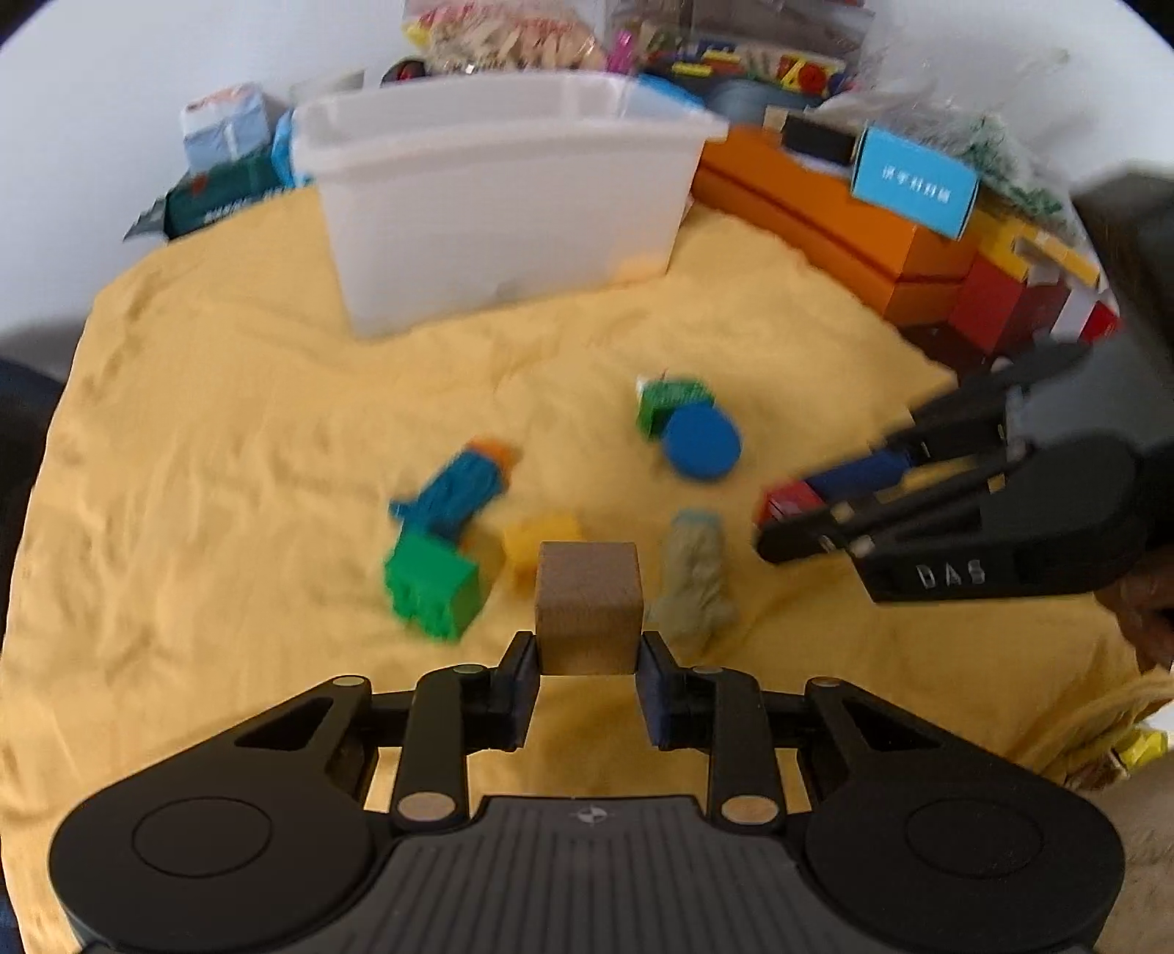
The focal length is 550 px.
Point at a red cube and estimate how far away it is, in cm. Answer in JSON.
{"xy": [789, 503], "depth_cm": 20.8}
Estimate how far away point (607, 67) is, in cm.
48.4
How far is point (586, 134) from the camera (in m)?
0.26
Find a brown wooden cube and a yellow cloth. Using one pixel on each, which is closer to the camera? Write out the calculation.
Brown wooden cube: pixel (587, 605), depth ~ 13.8 cm
Yellow cloth: pixel (220, 440), depth ~ 25.4 cm
Comparison: 13.8 < 25.4
Answer: brown wooden cube
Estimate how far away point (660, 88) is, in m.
0.33
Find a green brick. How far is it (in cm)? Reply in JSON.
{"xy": [433, 587], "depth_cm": 18.8}
